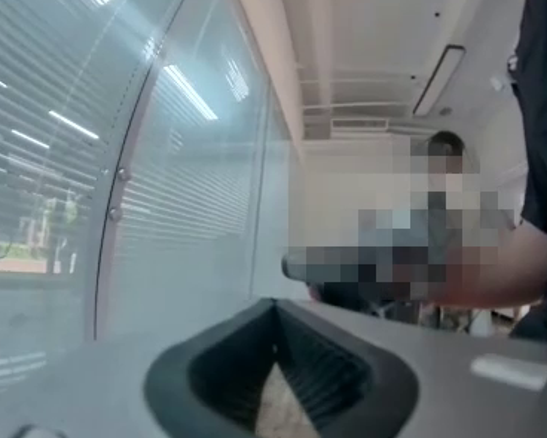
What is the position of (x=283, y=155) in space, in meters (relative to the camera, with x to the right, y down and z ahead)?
(0.100, -0.630, 2.149)

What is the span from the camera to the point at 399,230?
21.4cm

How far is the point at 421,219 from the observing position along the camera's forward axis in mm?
205

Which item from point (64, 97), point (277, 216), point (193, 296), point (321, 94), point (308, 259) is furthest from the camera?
point (321, 94)

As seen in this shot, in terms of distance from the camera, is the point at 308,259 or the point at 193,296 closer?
the point at 308,259

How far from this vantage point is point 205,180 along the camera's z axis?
2.771 feet

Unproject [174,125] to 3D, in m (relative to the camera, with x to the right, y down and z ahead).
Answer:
(-0.312, -0.291, 0.626)

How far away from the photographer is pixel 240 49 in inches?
39.13

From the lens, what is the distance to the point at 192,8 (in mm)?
568

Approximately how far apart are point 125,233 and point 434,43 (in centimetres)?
310.5

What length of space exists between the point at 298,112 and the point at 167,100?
2.554 m

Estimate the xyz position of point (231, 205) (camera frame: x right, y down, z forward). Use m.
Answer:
(-0.210, -0.065, 1.098)

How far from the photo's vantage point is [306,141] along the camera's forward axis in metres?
3.334

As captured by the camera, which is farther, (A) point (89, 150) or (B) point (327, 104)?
(B) point (327, 104)

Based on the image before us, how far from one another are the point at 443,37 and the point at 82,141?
2.978m

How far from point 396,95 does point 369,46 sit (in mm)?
976

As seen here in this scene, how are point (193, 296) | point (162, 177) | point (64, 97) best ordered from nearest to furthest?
1. point (64, 97)
2. point (162, 177)
3. point (193, 296)

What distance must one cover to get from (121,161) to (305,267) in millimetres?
493

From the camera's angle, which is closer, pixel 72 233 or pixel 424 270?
pixel 424 270

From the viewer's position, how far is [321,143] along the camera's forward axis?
129.61 inches

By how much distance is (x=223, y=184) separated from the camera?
3.287 ft

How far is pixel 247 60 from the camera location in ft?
3.629

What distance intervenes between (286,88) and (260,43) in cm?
86.4
